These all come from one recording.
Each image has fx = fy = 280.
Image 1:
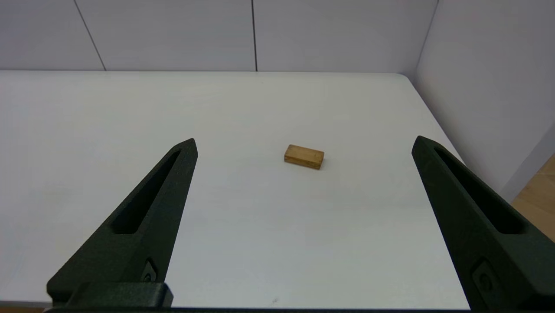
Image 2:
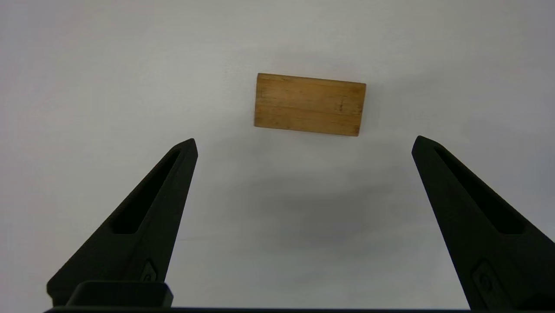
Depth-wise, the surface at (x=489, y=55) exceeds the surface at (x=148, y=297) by 0.122 meters.
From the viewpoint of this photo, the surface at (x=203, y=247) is 0.206 meters away.
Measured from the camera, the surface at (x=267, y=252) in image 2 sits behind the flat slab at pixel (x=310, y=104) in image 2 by 0.033 meters.
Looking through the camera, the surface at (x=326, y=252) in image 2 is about 0.207 meters away.
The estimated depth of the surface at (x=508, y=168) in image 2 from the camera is 0.196 meters.
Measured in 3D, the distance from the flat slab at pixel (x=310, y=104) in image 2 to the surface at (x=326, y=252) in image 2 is 0.109 meters.
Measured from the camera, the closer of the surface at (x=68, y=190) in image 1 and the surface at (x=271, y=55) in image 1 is the surface at (x=68, y=190) in image 1.
